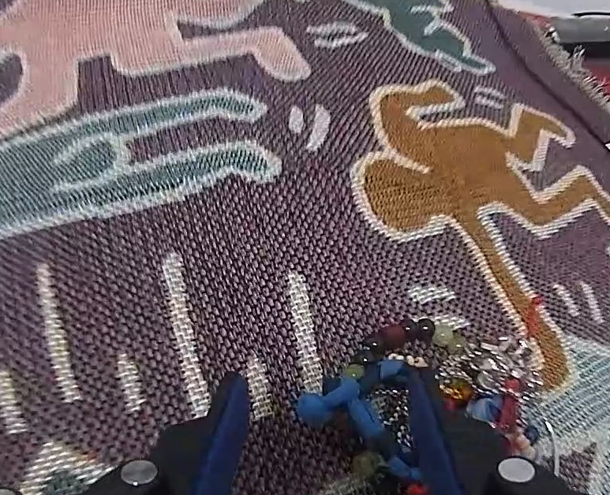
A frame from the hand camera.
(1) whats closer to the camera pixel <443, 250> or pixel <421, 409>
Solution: pixel <421, 409>
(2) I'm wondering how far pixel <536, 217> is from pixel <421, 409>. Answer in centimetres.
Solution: 16.6 centimeters
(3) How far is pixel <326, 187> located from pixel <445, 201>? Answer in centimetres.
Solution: 5.9 centimeters
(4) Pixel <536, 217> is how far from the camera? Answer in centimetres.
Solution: 23.3 centimeters
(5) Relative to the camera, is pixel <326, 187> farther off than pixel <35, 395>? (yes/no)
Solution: yes
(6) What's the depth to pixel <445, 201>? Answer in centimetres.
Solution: 22.3 centimeters
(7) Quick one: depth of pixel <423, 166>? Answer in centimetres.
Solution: 23.5 centimeters
